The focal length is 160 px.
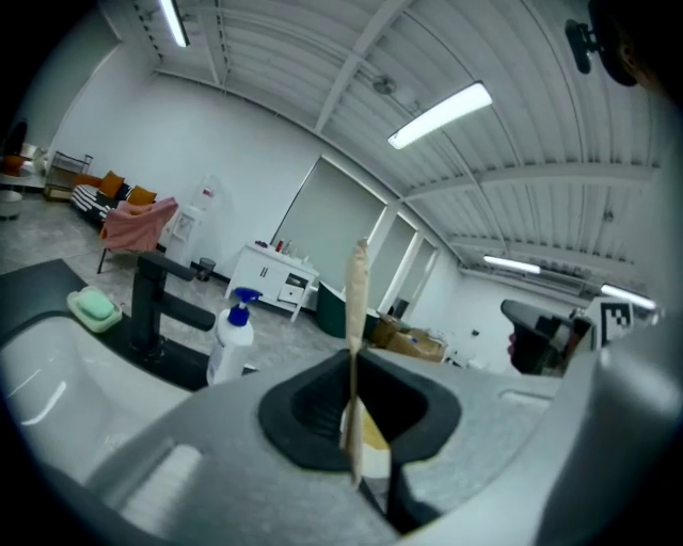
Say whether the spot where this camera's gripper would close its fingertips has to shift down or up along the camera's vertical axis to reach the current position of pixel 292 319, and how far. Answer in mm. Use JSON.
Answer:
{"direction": "down", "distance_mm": 588}

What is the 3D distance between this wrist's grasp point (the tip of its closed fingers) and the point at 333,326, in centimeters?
220.4

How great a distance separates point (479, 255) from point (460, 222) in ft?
4.175

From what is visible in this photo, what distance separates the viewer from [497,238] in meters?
2.455

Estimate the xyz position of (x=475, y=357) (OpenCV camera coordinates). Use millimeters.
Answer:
(3144, 2145, 3105)

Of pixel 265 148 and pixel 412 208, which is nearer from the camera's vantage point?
pixel 265 148

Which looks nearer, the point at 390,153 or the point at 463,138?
the point at 463,138

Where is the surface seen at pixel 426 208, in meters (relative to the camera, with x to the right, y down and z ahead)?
(1.594, -1.294, 2.998)

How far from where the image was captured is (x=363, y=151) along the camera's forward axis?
226.9 cm

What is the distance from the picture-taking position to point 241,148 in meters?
1.703

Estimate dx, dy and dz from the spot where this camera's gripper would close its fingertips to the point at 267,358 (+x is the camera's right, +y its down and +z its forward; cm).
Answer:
(-69.7, 69.1, 108.0)

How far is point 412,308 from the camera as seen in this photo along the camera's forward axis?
3673mm

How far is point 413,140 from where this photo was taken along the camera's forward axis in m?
1.312

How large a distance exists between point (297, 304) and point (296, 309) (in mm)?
74

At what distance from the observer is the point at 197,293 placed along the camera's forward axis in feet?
4.638

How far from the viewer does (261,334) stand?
4.785 feet

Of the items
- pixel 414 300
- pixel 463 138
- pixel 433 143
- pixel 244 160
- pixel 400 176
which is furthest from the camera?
pixel 414 300

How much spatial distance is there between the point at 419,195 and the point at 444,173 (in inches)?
22.57

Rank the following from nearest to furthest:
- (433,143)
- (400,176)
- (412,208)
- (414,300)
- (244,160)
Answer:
(433,143)
(244,160)
(400,176)
(412,208)
(414,300)

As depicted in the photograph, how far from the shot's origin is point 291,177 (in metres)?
2.118

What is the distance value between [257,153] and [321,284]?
2119 millimetres

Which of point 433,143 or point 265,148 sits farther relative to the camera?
point 265,148

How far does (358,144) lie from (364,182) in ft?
2.156

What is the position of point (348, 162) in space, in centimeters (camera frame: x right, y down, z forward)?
(0.0, -184.3, 242.3)

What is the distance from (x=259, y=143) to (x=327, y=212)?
147.9 centimetres

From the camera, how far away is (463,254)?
12.407 feet

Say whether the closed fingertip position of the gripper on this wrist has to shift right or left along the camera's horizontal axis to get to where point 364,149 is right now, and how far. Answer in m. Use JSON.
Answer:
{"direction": "right", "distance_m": 0.247}
